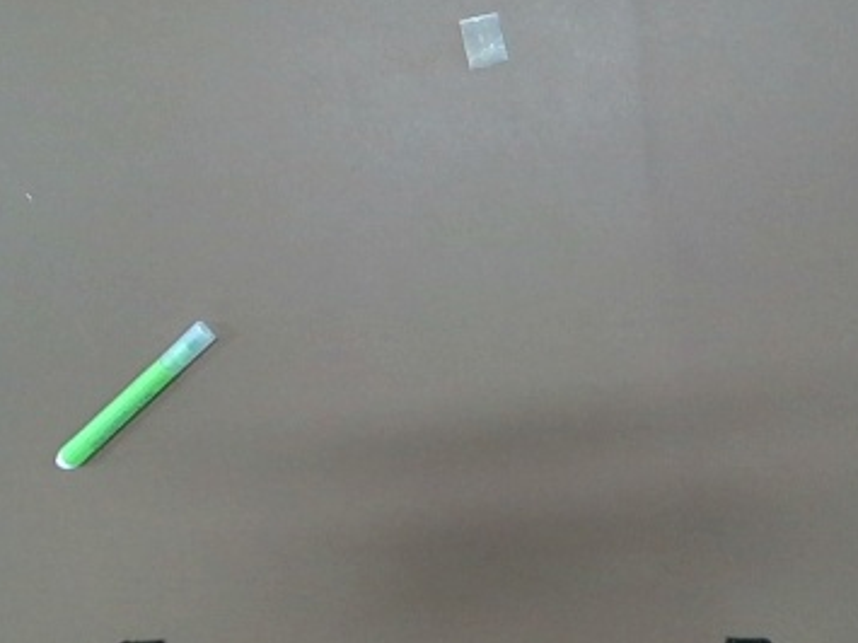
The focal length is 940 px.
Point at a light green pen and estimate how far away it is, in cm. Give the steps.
Location: (134, 402)
Edge pixels: (60, 467), (208, 328)
Size in pixels = sqrt((208 - 60)^2 + (467 - 328)^2) = 203 px
True size: about 13.4 cm
Distance from the camera = focal length * true size / size in pixels = 940 * 13.4 / 203 = 62.0 cm
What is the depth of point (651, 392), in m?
0.590
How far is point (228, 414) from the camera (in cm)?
60.3
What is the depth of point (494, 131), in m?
0.578
